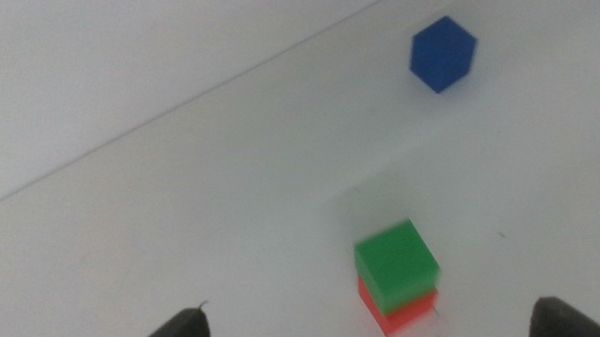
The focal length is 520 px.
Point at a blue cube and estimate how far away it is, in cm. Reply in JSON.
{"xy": [443, 53], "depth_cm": 57.4}
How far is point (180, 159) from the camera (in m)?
0.590
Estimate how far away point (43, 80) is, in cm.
50.7
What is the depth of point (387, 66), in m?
0.645
